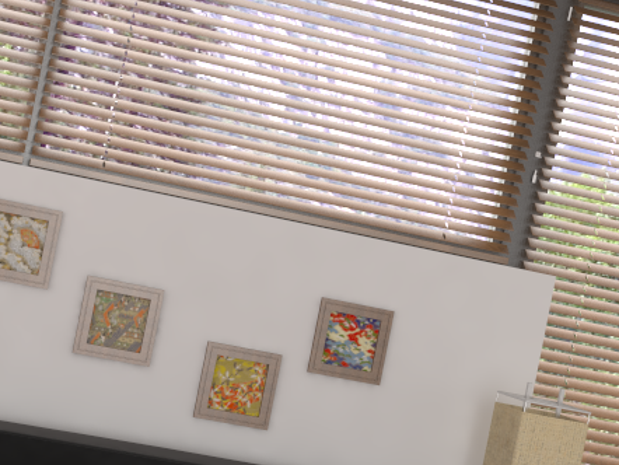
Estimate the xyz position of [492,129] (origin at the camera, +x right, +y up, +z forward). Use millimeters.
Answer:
(539, 305, 3756)

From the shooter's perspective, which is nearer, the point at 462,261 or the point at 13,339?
the point at 13,339

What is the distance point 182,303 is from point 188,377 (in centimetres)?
19

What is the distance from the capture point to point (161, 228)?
317 centimetres

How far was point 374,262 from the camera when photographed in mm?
3313

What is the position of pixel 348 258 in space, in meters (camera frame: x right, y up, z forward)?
(0.10, -0.07, 3.29)

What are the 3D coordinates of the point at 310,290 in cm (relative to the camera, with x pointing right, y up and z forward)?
(0, -15, 327)

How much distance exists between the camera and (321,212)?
11.7ft

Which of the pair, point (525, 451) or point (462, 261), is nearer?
point (525, 451)

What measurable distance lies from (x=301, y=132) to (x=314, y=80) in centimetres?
16

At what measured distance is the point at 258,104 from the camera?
11.7ft

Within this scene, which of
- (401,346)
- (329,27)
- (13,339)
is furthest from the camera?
(329,27)

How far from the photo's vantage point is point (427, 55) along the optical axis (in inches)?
146

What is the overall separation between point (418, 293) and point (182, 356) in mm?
653

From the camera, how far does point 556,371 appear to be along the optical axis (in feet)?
12.3

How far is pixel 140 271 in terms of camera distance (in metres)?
3.16

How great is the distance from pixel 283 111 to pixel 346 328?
0.67 m

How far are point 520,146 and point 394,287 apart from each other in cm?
67

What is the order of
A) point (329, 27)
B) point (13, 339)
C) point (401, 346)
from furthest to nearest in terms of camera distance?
point (329, 27) > point (401, 346) > point (13, 339)

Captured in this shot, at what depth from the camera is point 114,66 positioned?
340 cm

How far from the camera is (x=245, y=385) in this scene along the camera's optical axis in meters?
3.23

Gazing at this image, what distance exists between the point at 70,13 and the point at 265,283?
93 cm

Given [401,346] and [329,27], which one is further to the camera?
[329,27]
